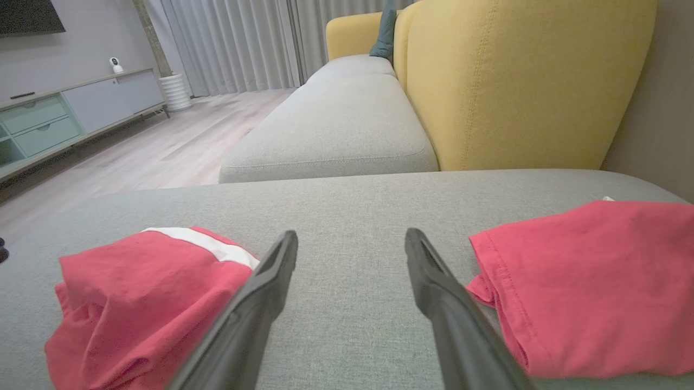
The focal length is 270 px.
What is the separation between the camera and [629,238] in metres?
0.20

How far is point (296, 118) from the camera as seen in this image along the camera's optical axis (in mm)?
823

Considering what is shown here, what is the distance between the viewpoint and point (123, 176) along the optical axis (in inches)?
63.67

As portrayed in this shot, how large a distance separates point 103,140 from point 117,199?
2.72 metres

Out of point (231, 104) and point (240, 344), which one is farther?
point (231, 104)

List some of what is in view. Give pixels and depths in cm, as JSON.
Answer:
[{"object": "yellow backrest", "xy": [521, 80], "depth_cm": 44.9}]

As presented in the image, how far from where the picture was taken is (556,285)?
197mm

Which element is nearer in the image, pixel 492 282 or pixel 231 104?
pixel 492 282

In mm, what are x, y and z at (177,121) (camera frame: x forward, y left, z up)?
(2654, 1717, 969)

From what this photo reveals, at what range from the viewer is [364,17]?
2.37 metres

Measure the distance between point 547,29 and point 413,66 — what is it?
77.7cm

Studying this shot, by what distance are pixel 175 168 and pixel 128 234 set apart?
1.47 meters

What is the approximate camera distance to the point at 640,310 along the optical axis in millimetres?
175

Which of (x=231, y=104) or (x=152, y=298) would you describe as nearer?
(x=152, y=298)

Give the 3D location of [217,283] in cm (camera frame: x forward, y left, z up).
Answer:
(21.8, 10.7, -5.5)

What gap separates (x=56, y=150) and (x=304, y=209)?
2.48 meters

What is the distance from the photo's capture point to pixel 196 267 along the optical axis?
22.5 centimetres

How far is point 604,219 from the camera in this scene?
21.8cm
